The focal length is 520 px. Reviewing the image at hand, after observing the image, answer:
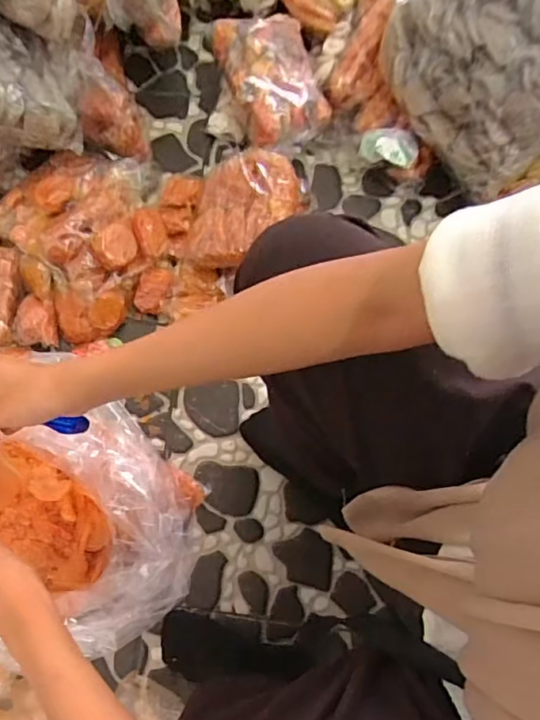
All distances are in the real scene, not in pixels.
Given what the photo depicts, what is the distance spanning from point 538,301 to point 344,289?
102 mm

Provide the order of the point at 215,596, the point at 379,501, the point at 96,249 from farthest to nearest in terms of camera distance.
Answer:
the point at 96,249, the point at 215,596, the point at 379,501

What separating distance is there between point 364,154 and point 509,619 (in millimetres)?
746

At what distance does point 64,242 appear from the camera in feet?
2.383

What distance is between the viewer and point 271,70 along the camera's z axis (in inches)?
34.36

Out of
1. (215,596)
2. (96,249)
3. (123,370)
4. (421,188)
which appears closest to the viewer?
(123,370)

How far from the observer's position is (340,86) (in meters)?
0.891

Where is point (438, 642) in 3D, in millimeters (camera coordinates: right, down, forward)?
(125, 217, 389)

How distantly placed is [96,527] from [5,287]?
0.387 metres

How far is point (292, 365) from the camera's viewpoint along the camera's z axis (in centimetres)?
37.7

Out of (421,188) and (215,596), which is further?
(421,188)

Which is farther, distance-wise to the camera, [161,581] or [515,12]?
[515,12]

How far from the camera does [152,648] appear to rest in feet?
1.951

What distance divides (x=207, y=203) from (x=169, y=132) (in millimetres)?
191

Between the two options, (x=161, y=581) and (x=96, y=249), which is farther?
(x=96, y=249)

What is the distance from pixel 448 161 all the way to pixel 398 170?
6.2 centimetres

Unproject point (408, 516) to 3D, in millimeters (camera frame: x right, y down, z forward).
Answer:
(112, 139, 458)

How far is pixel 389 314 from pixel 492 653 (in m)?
0.192

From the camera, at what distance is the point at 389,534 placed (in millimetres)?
476

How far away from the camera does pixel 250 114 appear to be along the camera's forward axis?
85.4cm

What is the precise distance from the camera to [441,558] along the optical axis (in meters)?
0.404

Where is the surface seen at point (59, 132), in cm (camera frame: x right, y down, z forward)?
(-29.7, -29.4, 76.3)

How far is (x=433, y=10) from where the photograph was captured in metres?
0.811
